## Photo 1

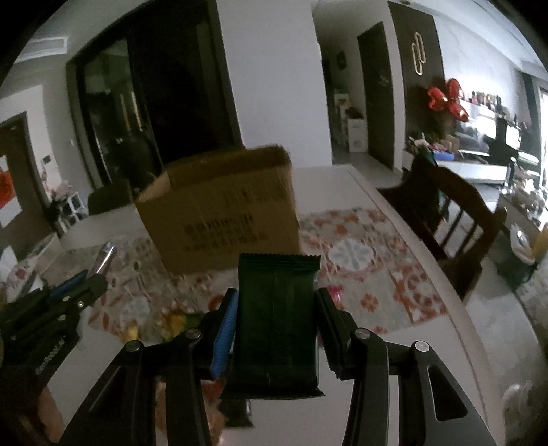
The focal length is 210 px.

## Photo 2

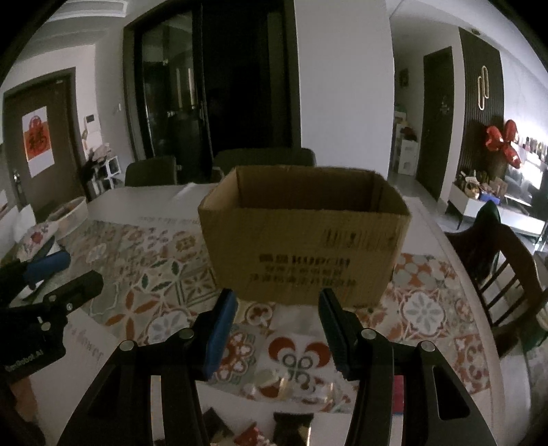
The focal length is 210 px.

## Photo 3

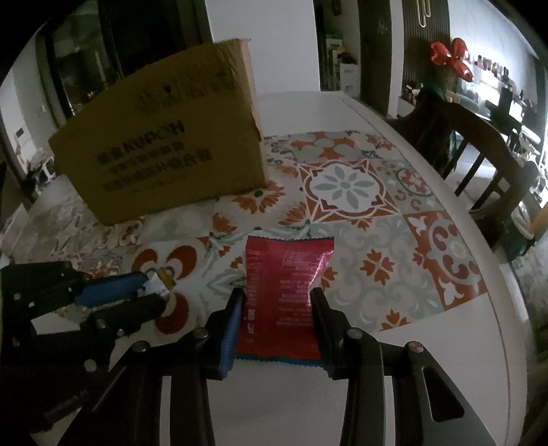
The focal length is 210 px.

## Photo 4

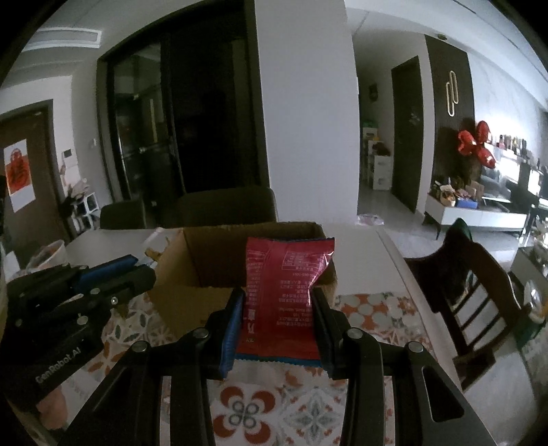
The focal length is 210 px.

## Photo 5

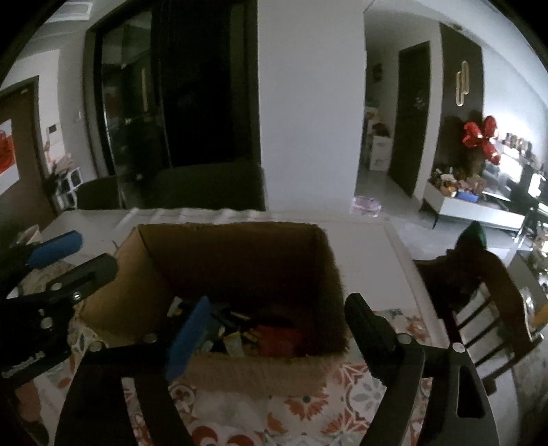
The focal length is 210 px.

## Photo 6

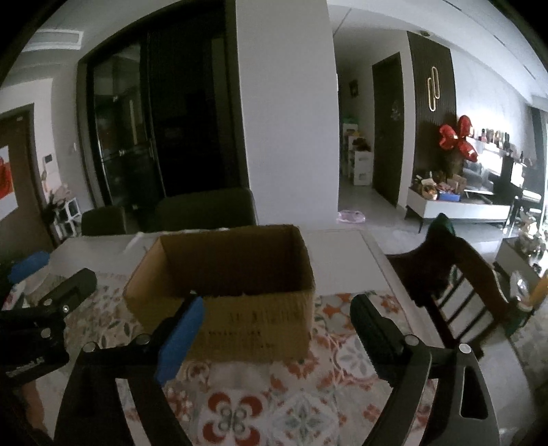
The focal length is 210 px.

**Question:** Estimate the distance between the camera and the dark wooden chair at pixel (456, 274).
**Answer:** 0.42m

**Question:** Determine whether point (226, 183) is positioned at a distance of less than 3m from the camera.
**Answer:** yes

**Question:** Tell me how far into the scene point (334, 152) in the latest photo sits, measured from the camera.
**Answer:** 1.23m

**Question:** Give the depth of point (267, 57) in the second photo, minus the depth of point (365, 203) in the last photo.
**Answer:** -1.56m

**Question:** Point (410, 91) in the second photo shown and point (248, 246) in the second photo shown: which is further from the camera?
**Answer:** point (410, 91) in the second photo shown

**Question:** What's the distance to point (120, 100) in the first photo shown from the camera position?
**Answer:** 1.10m

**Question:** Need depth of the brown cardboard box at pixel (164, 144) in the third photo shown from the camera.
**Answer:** 0.15m

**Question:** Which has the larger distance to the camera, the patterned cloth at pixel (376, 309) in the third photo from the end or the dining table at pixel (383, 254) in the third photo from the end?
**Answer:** the dining table

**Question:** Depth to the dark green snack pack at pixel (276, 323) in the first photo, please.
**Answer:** 0.10m

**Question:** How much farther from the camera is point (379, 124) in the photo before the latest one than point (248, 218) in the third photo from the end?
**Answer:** 2.11m

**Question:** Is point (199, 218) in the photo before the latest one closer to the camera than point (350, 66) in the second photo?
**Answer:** yes

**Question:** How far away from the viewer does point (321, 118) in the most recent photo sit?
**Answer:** 1.12m

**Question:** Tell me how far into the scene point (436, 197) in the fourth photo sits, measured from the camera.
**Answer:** 1.70m

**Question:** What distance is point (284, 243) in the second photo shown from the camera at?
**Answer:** 0.22m

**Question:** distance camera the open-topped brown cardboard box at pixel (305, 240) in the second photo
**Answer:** 0.21m

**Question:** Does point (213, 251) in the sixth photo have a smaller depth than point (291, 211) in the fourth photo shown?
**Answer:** yes

